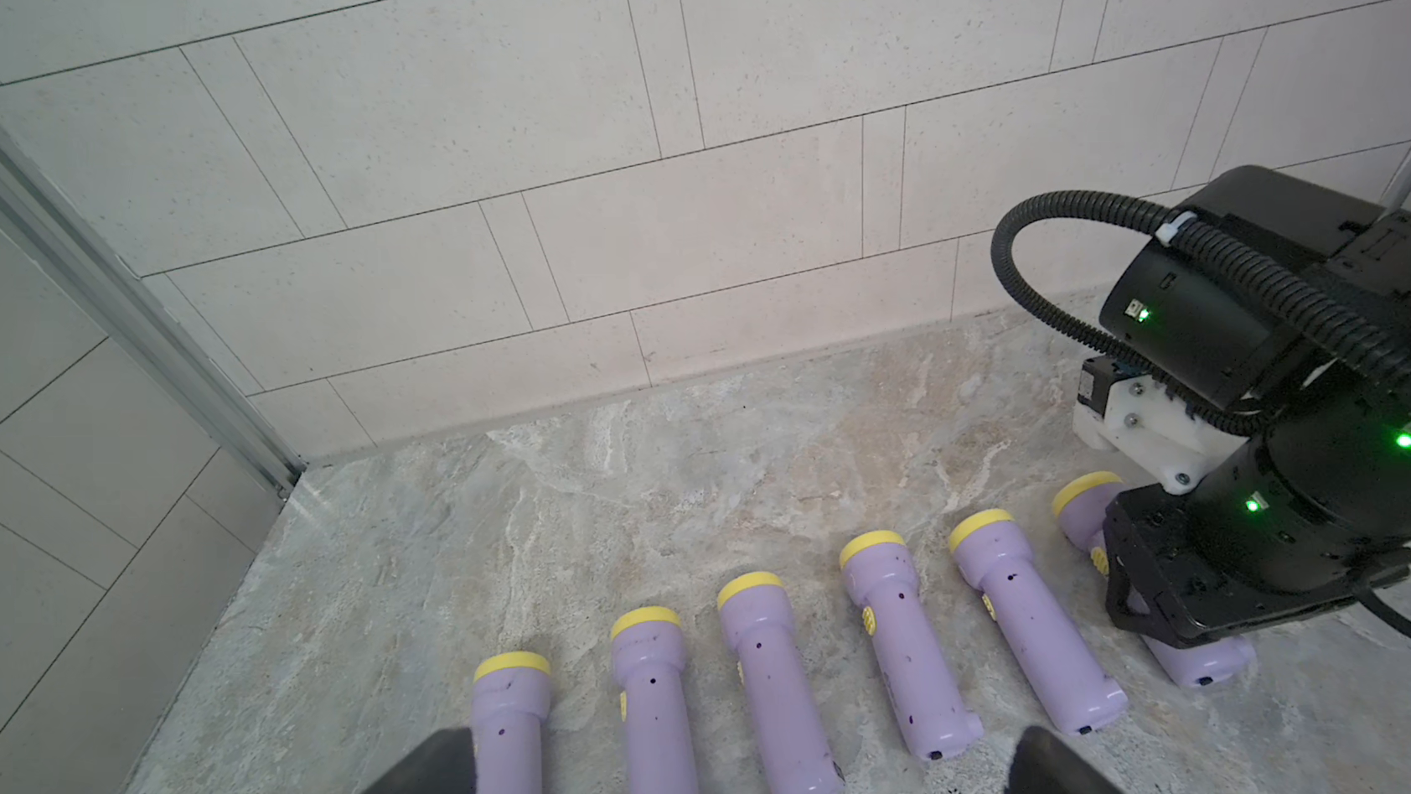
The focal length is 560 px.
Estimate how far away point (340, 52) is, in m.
0.408
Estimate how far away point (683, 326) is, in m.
0.567
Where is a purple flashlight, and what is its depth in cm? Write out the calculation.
Location: (939, 729)
Opposite edges: (877, 658), (934, 634)
Span in pixels = √((934 − 877)² + (658 − 634)²) = 62 px
Physical span ≈ 3.4 cm
Depth = focal length × physical span / span in pixels = 560 × 3.4 / 62 = 30.7 cm
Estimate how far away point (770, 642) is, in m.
0.325
